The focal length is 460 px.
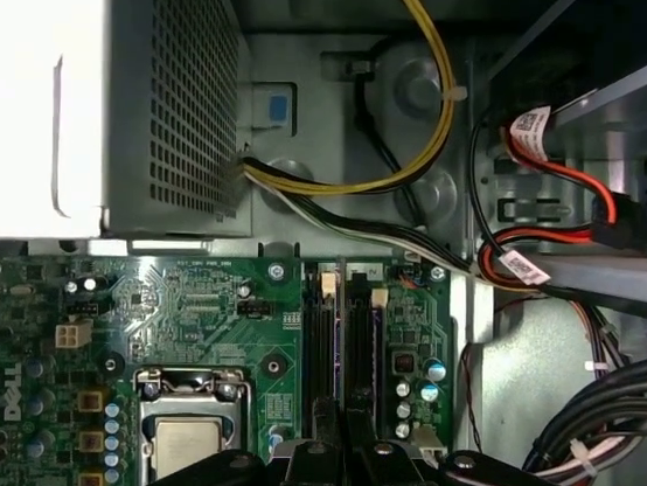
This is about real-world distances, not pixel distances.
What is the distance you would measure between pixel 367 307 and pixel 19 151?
156mm

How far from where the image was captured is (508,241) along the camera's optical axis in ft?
0.583

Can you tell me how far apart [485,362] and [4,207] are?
21.1 cm

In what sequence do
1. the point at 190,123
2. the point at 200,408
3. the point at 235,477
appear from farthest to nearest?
the point at 200,408
the point at 190,123
the point at 235,477

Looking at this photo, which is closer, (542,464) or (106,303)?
(542,464)

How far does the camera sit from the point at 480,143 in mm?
214

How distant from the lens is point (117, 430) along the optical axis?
8.08 inches

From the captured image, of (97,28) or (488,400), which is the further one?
(488,400)

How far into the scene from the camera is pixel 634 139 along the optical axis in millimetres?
172

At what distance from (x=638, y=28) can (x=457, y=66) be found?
0.107 meters

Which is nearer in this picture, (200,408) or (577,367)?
(200,408)

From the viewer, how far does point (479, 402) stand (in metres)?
0.224

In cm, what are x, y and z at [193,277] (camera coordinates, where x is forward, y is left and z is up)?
(21.1, 6.0, -1.6)

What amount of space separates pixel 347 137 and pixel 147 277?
0.114 m

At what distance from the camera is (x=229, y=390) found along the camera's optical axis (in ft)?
0.684

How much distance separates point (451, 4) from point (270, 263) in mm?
134

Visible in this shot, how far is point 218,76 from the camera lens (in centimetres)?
14.9

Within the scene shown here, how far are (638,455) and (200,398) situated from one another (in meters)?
0.216

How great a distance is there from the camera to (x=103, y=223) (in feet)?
0.231

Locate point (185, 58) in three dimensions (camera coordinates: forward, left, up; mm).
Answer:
(111, 34, 45)

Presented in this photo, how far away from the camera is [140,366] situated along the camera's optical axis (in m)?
0.210

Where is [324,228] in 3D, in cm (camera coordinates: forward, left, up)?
(20.8, 0.0, 0.7)

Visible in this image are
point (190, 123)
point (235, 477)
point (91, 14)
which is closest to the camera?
point (91, 14)
